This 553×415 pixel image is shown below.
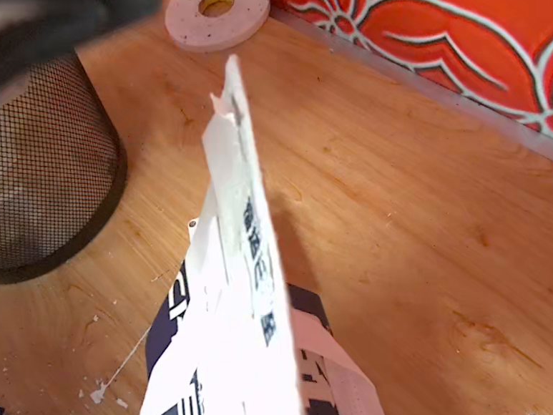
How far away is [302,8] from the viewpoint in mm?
550

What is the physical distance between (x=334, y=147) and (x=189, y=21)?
240 mm

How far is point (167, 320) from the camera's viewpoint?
207mm

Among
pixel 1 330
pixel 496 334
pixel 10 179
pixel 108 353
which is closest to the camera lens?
pixel 496 334

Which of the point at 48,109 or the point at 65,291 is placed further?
the point at 65,291

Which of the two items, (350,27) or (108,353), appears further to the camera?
(350,27)

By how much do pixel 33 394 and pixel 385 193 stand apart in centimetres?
30.9

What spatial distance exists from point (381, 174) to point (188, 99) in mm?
216

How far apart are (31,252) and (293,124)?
0.816 ft

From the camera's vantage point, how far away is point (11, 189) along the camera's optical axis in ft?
1.138

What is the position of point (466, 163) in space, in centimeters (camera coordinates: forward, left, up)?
(39.7, -15.8, 3.3)

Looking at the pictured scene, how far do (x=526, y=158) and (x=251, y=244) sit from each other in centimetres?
35.2

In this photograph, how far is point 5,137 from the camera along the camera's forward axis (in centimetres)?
32.2

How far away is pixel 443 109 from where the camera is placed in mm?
430

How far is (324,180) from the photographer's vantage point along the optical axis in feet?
1.359

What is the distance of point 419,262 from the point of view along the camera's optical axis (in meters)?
0.358

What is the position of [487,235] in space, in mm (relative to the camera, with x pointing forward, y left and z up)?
(360, -160, -20)

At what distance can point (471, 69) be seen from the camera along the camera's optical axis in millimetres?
435

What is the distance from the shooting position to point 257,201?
10.8 centimetres

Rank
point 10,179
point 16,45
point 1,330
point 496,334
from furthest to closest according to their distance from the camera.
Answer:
point 1,330, point 10,179, point 496,334, point 16,45

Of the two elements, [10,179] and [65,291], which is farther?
[65,291]

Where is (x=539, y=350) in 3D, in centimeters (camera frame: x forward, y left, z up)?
(30.9, -17.3, -8.8)
